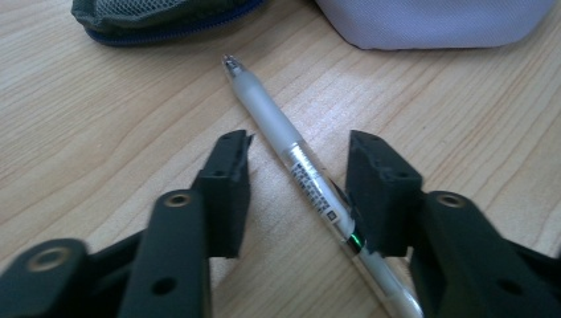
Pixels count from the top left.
[INFO] translucent white pen pixel: x=298, y=167
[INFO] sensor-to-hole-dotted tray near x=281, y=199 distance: No hole-dotted tray visible.
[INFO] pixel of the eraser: No eraser in this image.
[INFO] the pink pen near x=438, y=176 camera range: Pink pen not found.
